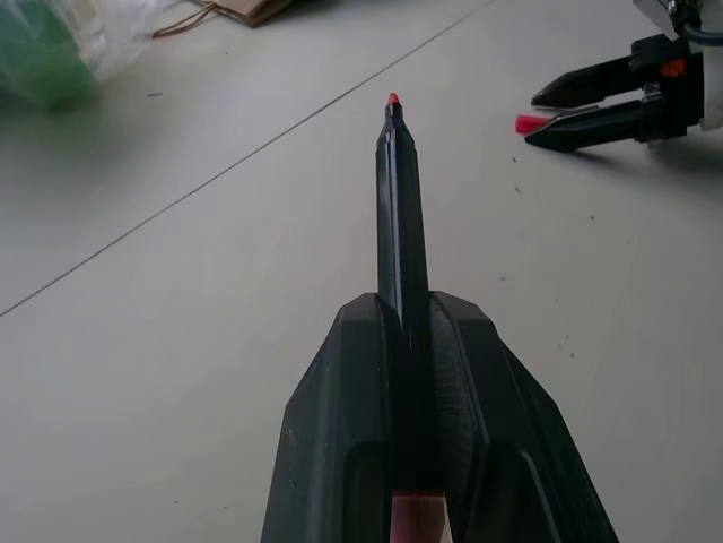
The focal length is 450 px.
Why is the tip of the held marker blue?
It isn't blue; the tip is red.
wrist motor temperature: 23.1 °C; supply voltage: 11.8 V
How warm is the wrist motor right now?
23.1 °C
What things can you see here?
I can see two black grippers, a black marker with a red tip, a small red object, clear plastic with something green, and a brown paper item with a cord-like handle on a pale surface.
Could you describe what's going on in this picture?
A dark gripper is holding a slim black marker with a red tip, pointing away from the camera over a pale surface. At the upper right, another black two-fingered gripper has a small red object by its fingers. Some clear plastic with something green and a brown paper item sit along the top edge.
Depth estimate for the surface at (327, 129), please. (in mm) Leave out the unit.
312
